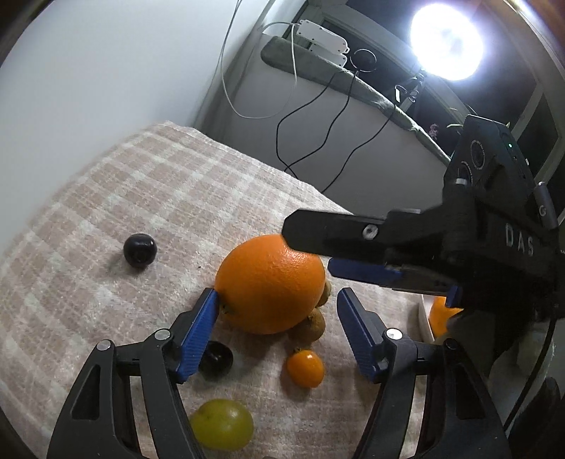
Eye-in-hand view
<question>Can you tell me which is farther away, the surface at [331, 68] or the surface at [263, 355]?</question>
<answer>the surface at [331, 68]</answer>
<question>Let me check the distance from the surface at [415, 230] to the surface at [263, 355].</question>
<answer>12.5cm</answer>
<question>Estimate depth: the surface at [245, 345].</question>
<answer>13.4cm</answer>
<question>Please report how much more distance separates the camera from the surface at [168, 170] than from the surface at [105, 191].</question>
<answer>5.3cm</answer>
